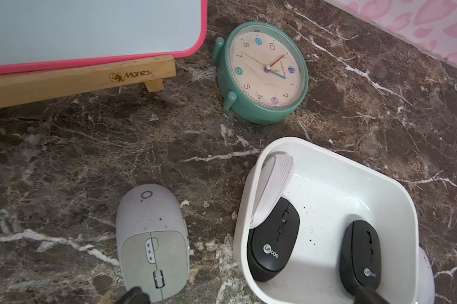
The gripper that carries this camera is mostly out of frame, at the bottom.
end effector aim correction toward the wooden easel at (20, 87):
0.180 m to the left / 0.068 m up
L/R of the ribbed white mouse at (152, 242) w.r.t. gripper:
Left
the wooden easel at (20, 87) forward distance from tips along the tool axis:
0.119 m
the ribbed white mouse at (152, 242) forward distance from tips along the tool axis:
0.090 m
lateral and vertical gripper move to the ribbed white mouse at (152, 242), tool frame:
0.089 m to the left / 0.053 m down
